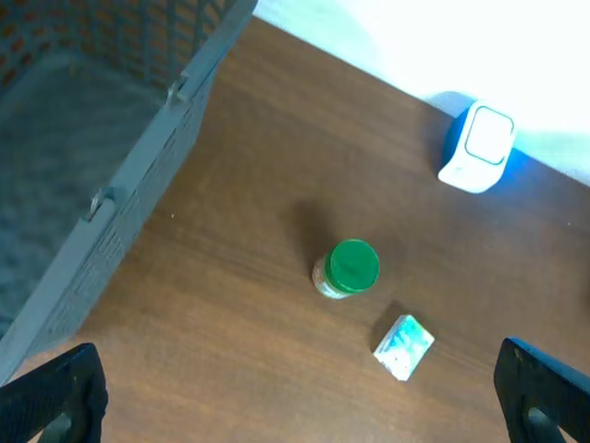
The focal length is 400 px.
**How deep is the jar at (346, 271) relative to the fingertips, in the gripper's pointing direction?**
35.1cm

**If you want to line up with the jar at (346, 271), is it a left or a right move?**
right

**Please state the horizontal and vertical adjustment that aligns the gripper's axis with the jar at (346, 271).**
right: 5.3cm, down: 20.2cm

